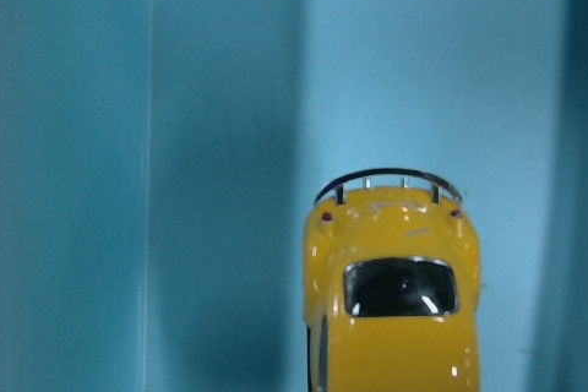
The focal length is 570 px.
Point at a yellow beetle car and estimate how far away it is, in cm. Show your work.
Location: (391, 245)
Opposite edges: (309, 344), (477, 344)
Size in pixels = 477 - 309 = 168 px
True size ≈ 4.3 cm
Distance = focal length * true size / size in pixels = 570 * 4.3 / 168 = 14.6 cm
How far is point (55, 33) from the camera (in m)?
0.151
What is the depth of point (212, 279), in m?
0.223
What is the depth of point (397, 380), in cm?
13.3
